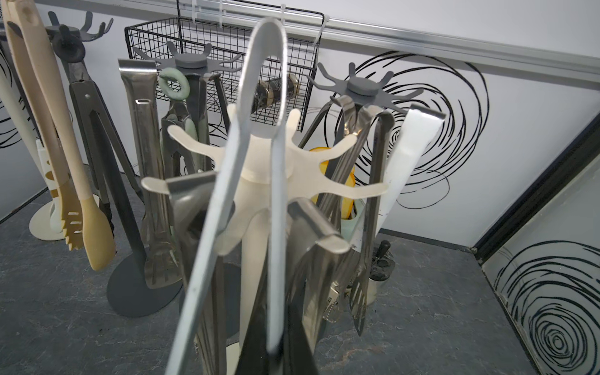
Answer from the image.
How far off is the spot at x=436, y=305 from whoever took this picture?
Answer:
545 mm
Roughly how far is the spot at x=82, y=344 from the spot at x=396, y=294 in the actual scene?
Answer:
581 mm
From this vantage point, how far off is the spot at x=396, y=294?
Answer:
545 mm
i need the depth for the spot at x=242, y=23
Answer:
409 mm
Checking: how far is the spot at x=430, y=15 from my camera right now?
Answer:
419 mm
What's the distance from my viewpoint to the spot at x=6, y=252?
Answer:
428 mm
